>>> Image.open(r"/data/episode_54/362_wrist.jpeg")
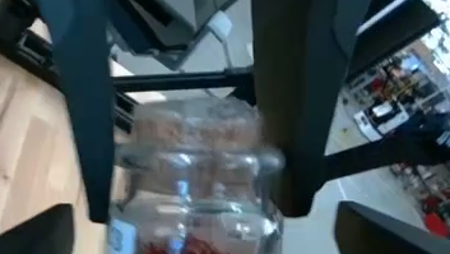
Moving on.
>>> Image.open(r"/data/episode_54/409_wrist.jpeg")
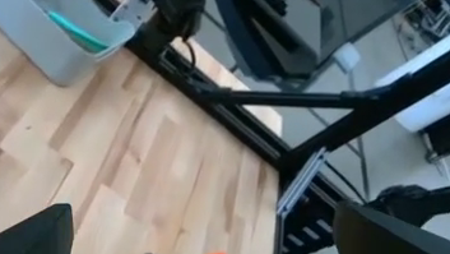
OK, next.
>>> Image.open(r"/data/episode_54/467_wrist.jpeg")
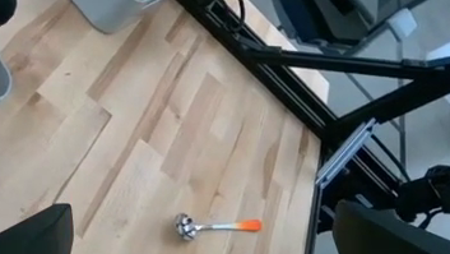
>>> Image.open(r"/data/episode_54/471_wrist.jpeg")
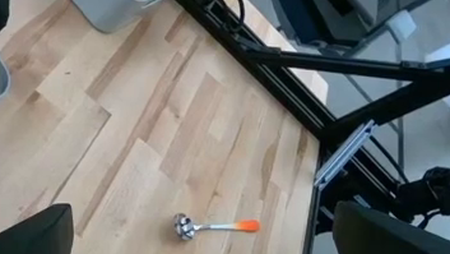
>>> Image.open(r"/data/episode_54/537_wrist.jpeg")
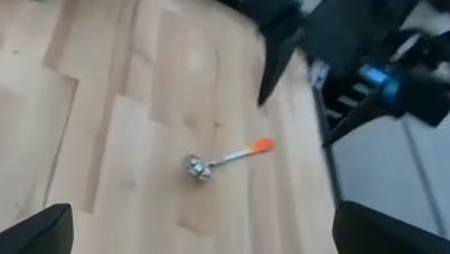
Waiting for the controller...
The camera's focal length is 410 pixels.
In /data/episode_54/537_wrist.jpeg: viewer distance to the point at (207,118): 529mm
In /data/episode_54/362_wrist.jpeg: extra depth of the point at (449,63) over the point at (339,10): 4687mm
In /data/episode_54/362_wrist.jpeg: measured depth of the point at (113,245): 83mm
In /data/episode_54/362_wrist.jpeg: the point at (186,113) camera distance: 83mm
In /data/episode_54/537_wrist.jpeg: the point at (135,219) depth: 391mm
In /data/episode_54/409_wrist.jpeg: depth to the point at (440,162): 4683mm
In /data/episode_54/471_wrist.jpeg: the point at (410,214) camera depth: 897mm
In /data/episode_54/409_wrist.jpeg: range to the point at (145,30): 717mm
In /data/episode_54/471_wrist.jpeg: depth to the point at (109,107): 504mm
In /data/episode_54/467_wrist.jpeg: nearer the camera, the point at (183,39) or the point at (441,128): the point at (183,39)
